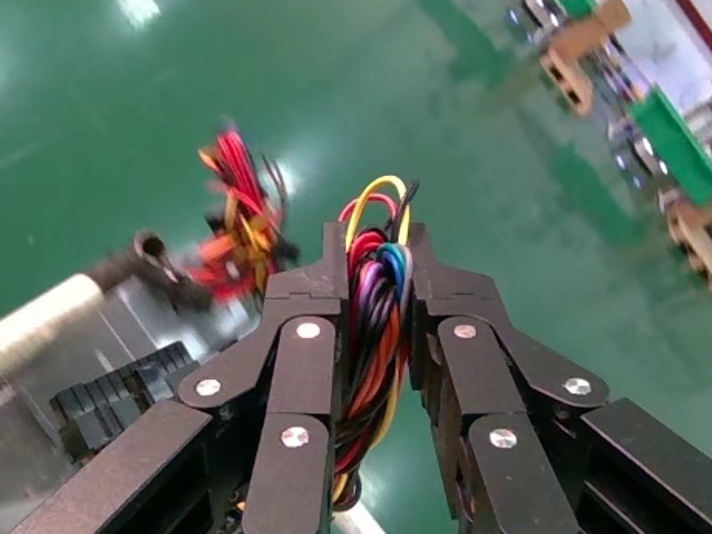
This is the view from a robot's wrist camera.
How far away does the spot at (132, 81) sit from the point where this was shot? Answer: 1.9m
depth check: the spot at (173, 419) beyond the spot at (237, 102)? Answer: Nope
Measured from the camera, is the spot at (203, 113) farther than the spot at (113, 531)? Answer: Yep
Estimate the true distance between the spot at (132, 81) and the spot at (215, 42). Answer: 0.5m
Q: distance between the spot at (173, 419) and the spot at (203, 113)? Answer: 2.0m
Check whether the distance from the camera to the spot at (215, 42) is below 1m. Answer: Nope
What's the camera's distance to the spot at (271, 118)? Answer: 2.3m
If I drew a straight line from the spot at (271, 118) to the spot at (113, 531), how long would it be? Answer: 2.3m
